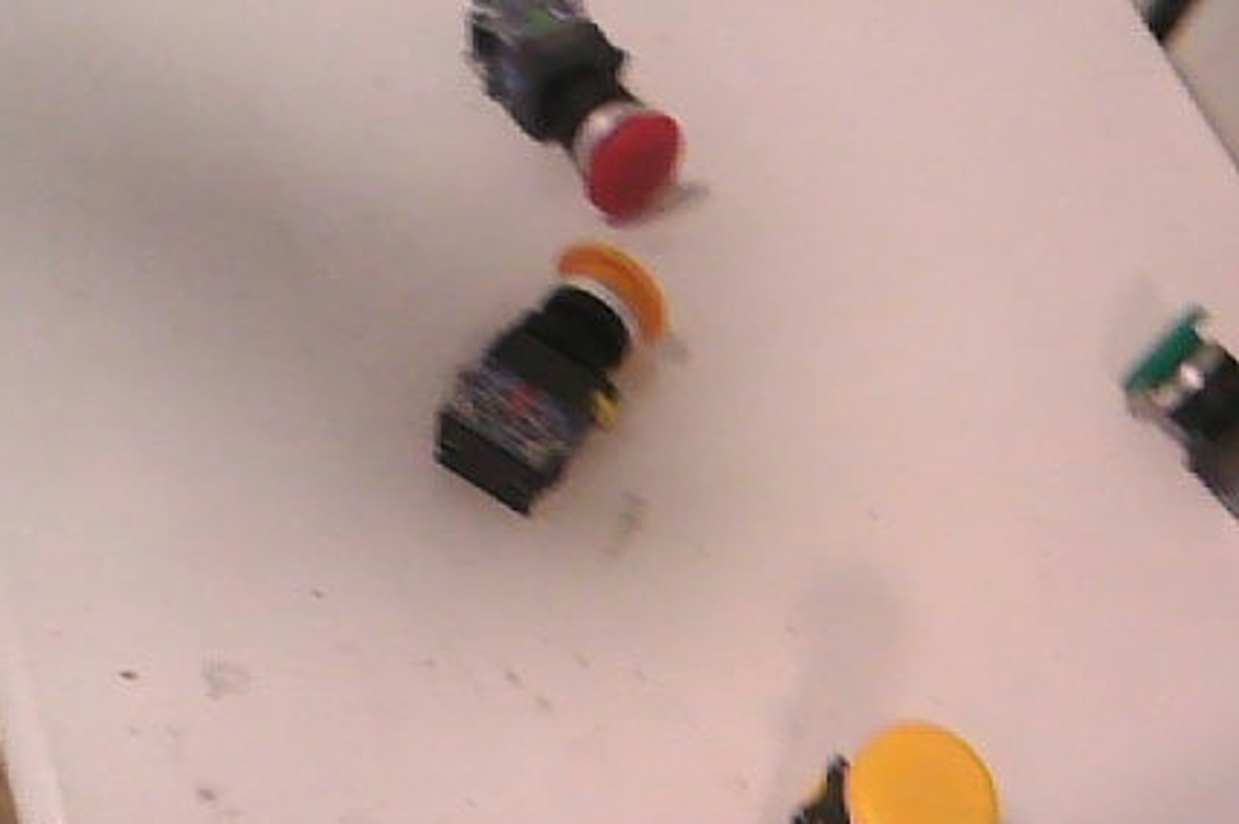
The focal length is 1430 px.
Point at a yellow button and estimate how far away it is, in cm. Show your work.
Location: (918, 787)
Edge pixels: (848, 803), (996, 803)
Span in pixels = 996 - 848 = 148 px
Real span ≈ 3.6 cm
Distance from the camera = focal length · real span / span in pixels = 1430 · 3.6 / 148 = 34.8 cm
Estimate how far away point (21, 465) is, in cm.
38.6
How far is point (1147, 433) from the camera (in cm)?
50.1
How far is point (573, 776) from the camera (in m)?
0.393
